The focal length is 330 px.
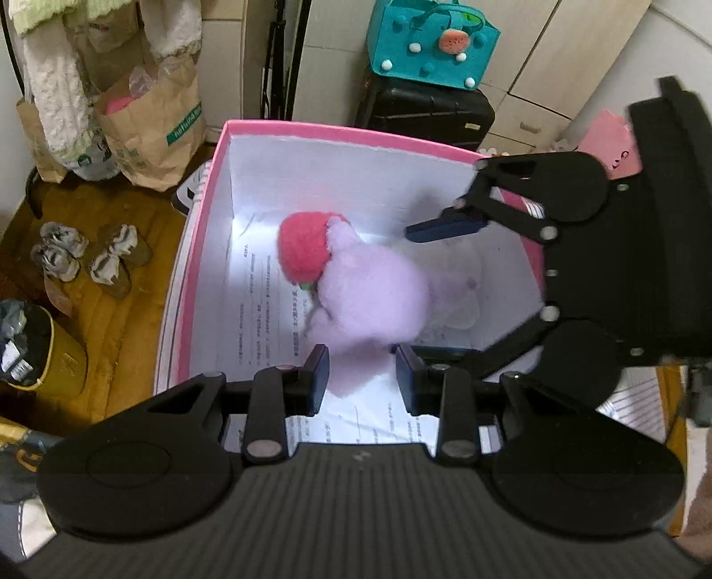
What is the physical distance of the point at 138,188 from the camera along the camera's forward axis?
3.205 feet

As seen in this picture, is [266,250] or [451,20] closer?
[266,250]

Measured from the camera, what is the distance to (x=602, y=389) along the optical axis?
4.03 inches

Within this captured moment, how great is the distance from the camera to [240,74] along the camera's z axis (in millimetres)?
892

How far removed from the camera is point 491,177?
6.79 inches

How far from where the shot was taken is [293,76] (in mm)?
650

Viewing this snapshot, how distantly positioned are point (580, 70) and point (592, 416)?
48.65 inches

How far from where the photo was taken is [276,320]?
0.777ft

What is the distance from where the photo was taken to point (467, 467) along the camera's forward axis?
5.3 centimetres

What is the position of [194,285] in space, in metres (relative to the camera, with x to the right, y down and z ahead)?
(-0.073, 0.005, 0.134)

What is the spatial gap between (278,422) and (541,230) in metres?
0.141

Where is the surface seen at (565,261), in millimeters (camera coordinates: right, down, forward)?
(94, -6, 131)

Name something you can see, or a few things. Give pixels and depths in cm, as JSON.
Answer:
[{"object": "pink box", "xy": [285, 127], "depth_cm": 18.9}, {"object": "printed paper sheet", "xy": [267, 307], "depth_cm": 24.0}]

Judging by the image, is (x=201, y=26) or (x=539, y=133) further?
(x=539, y=133)

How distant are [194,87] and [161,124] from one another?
18.1 cm

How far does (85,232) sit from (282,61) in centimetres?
90.1

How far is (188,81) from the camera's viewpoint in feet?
2.402

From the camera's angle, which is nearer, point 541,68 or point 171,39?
point 171,39
